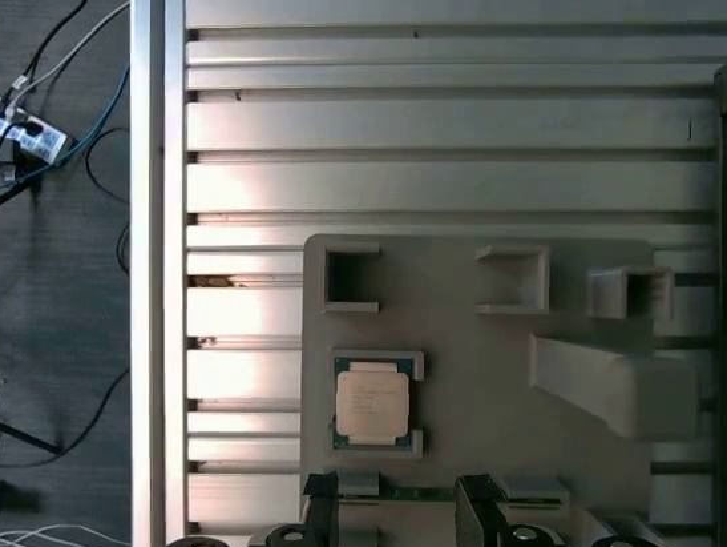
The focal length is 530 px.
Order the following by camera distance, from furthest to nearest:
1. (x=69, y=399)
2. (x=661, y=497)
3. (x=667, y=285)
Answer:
(x=69, y=399) → (x=661, y=497) → (x=667, y=285)

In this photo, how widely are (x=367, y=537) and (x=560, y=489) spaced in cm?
11.8

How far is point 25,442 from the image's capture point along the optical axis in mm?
1161

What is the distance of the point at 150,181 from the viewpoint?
338 mm

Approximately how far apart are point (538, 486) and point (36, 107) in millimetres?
1320

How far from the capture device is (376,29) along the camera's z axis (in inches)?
13.39

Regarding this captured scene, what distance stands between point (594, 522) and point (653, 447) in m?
0.062

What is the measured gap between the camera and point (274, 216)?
0.338 metres

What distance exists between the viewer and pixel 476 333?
1.058ft

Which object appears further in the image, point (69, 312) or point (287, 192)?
point (69, 312)

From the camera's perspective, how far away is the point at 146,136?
13.32 inches

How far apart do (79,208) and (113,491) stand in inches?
25.08

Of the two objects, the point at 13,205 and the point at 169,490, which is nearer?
the point at 169,490

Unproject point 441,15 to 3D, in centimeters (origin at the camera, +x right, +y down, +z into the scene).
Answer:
(5.0, -16.4, 33.8)

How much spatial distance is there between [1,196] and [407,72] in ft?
3.651

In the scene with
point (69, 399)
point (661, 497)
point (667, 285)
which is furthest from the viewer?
point (69, 399)

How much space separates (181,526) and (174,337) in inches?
4.77

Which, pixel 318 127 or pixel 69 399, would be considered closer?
pixel 318 127

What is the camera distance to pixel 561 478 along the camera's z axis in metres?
0.318

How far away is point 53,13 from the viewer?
119.8 centimetres

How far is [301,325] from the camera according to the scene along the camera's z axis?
1.089 feet

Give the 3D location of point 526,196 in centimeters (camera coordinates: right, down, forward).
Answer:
(10.3, -4.8, 33.2)

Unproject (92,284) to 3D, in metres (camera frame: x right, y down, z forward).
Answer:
(-0.604, 0.024, 1.169)
